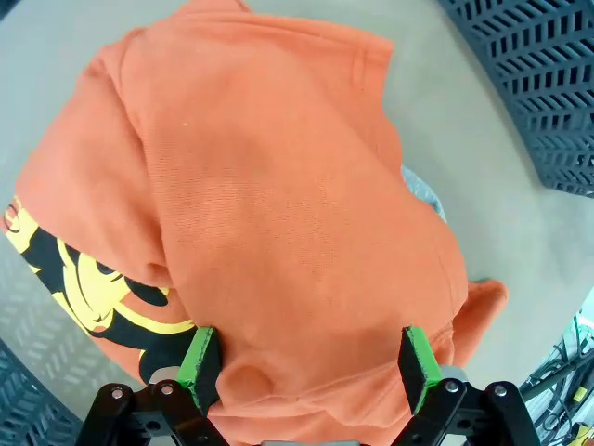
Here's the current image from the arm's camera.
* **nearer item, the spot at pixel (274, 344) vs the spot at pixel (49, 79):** The spot at pixel (274, 344)
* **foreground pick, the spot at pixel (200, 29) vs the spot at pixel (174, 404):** The spot at pixel (174, 404)
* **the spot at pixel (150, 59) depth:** 117mm
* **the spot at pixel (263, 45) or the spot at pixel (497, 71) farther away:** The spot at pixel (497, 71)
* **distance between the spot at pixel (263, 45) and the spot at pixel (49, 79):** 148mm
